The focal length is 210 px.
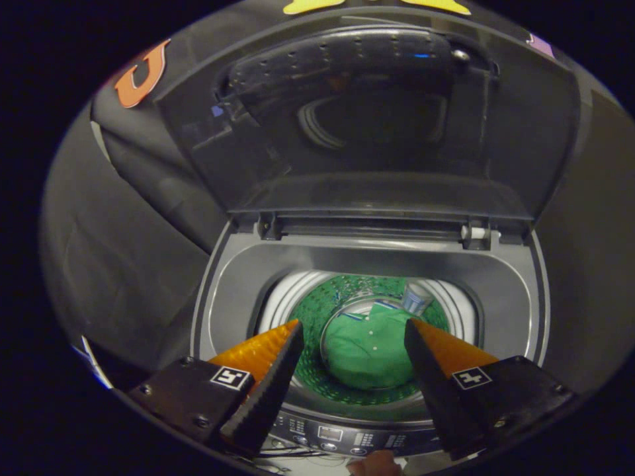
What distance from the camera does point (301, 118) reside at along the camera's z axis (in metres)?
0.142

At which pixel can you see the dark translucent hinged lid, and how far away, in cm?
[384,125], 13.5 cm

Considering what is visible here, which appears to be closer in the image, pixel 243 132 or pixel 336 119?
pixel 336 119

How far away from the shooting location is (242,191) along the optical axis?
0.233 meters

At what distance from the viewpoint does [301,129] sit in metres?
0.153

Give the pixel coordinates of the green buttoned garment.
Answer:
[364, 354]

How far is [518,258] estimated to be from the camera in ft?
0.445

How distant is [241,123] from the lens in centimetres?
15.3

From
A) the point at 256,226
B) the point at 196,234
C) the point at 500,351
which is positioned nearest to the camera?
the point at 500,351

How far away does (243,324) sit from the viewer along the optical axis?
0.236 meters

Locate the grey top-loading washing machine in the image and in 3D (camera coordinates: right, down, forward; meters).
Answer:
(510, 278), at (0.177, 0.045, 0.134)

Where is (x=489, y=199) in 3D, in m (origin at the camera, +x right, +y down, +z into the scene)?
(0.165, -0.045, 0.154)

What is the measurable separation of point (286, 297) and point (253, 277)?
0.171 feet

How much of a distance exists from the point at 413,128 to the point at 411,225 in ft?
0.349

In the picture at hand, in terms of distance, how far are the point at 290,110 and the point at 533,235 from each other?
26.8cm

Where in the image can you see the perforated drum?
[315,310]

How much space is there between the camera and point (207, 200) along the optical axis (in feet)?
2.749

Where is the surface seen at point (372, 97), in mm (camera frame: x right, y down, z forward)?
(32, -113, 113)

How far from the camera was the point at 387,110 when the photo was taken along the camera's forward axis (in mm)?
121

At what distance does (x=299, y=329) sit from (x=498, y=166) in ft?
0.750

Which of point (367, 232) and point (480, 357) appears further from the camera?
point (367, 232)
